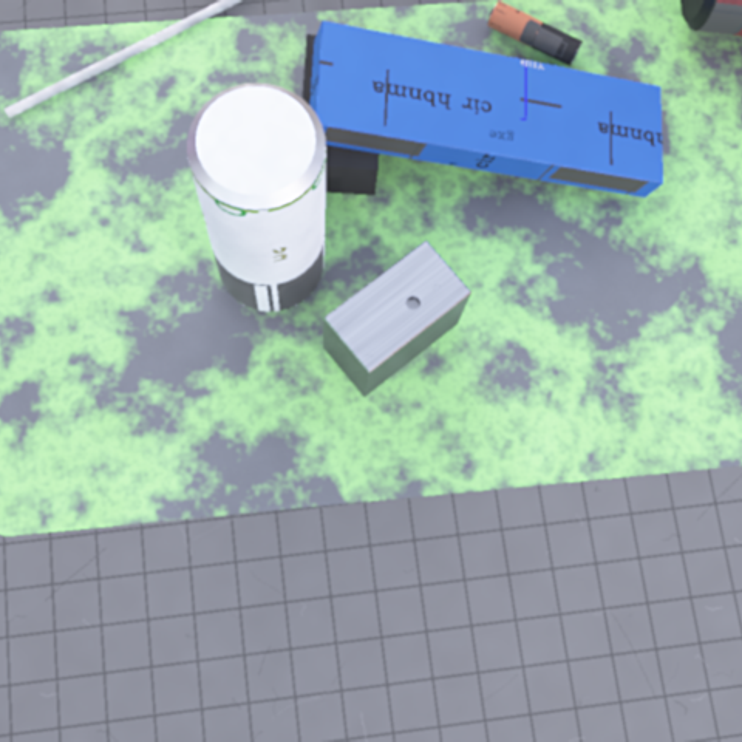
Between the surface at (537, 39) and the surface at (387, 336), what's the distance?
199 millimeters

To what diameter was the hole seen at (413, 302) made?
7 millimeters

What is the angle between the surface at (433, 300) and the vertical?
90 degrees

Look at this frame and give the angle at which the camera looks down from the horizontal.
75 degrees

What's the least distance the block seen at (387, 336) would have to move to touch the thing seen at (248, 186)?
24 millimeters

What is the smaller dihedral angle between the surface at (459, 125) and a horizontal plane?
12 degrees

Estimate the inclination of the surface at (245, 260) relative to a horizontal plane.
90 degrees

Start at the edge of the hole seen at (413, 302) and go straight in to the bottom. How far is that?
5 millimeters

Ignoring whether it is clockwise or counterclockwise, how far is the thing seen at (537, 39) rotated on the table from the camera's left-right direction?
28 degrees

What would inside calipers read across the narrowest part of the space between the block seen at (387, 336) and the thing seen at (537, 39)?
143 millimeters

